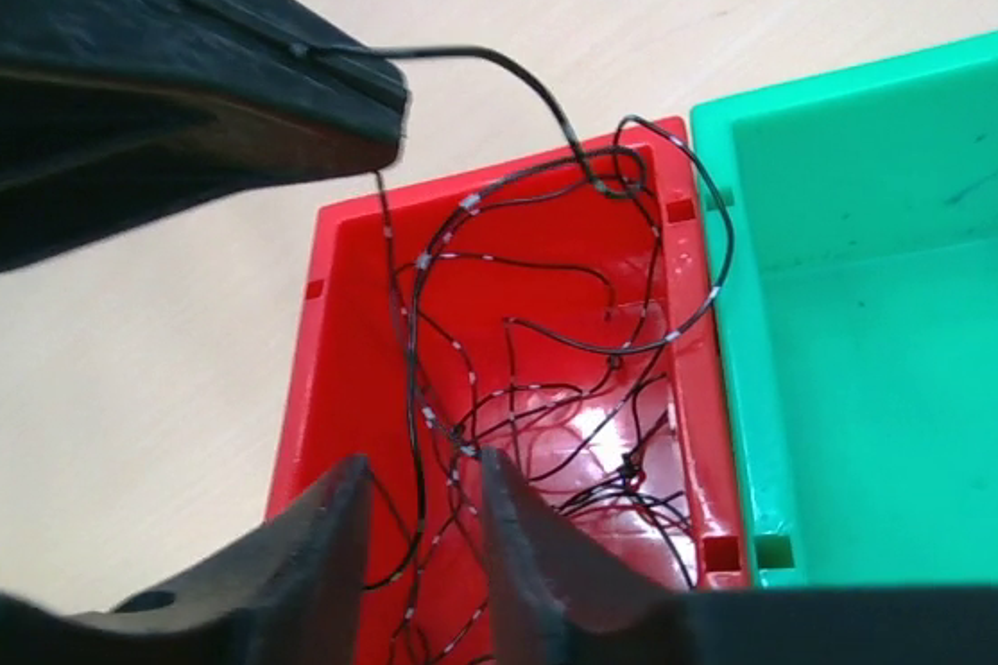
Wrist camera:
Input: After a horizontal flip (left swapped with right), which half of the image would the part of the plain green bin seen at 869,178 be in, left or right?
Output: left
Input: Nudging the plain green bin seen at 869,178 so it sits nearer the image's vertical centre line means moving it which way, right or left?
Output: left
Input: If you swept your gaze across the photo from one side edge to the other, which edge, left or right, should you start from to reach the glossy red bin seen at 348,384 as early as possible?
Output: left
